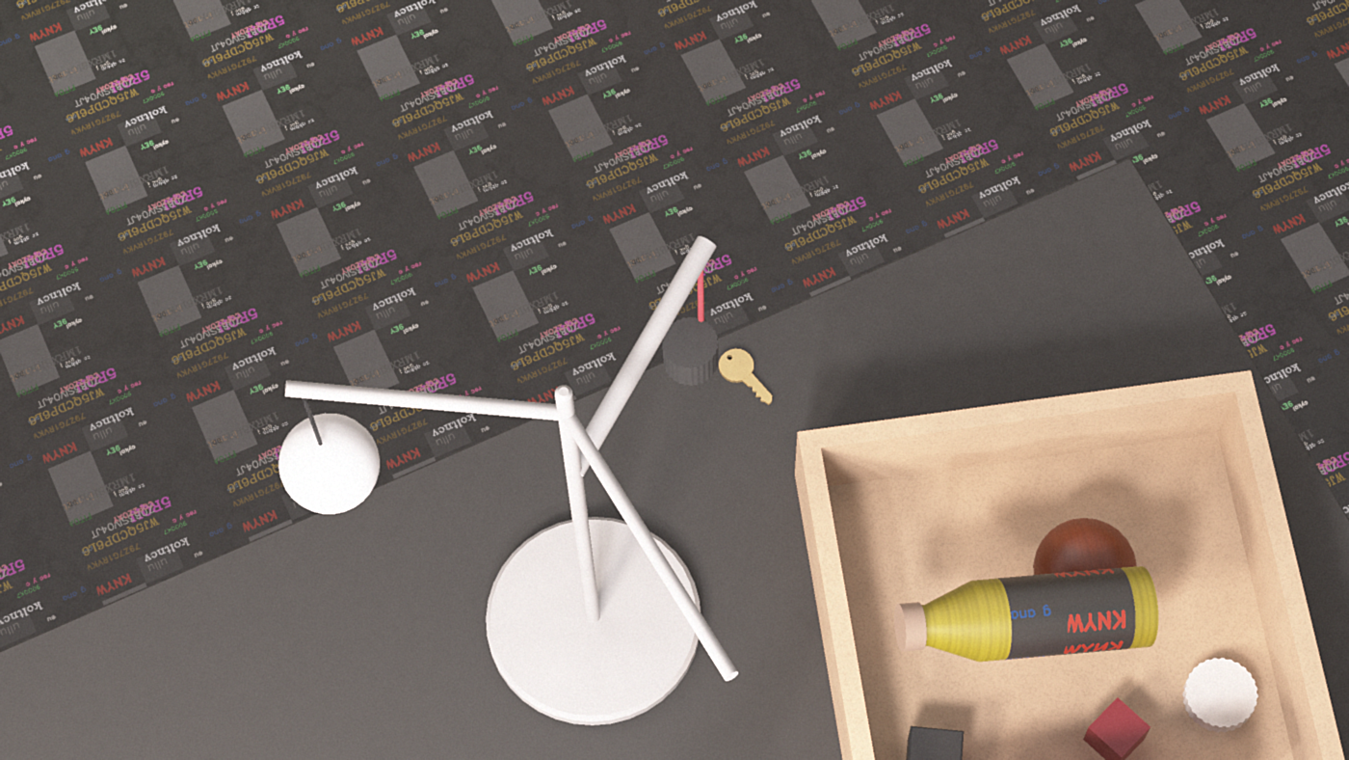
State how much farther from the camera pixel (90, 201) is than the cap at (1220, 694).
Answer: Looks like 112 centimeters.
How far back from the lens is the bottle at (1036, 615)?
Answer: 174 centimeters.
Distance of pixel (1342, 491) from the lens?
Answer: 279 centimeters, roughly.
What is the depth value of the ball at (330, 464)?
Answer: Roughly 157 centimeters.
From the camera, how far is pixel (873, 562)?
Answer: About 187 centimeters.
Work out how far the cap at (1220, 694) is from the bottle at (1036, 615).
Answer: Straight line: 16 centimeters.
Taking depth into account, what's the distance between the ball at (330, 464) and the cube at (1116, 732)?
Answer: About 55 centimeters, straight-line.
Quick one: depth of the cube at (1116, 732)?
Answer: Approximately 179 centimeters.
